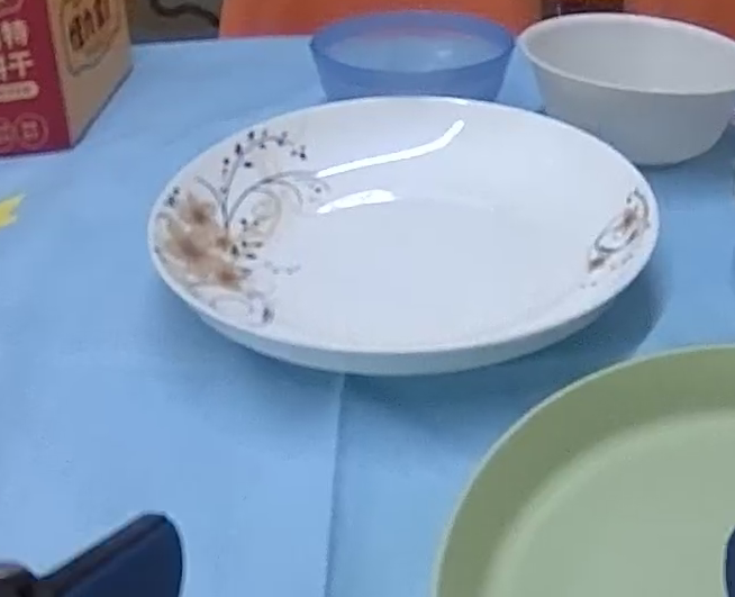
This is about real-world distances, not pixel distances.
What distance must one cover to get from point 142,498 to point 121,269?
12.2cm

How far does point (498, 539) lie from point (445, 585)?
0.083ft

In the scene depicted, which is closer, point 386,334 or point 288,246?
point 386,334

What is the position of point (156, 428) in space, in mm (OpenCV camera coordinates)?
(-63, 38, 242)

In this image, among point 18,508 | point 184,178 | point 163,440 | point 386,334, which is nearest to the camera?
point 18,508

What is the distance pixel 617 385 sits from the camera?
223 millimetres

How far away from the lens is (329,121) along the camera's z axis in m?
0.356

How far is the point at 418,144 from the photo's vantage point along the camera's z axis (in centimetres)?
35.4

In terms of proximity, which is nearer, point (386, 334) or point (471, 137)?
point (386, 334)

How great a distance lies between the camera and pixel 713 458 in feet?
0.709

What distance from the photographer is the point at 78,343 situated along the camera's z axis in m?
0.280

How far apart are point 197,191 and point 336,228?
5.7cm

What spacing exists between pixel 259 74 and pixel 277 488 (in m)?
0.313

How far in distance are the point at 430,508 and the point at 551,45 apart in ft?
0.879

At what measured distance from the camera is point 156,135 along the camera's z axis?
418mm

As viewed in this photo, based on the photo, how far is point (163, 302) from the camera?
29.7 centimetres

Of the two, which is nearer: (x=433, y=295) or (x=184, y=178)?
(x=433, y=295)

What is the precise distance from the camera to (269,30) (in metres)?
0.924

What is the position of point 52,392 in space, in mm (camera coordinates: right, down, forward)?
(-103, 30, 258)

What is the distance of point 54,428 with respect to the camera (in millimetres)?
244

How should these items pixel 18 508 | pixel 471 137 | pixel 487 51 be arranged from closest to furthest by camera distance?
pixel 18 508
pixel 471 137
pixel 487 51

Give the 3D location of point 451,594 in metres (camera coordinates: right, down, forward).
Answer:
(0.018, 0.065, 0.176)
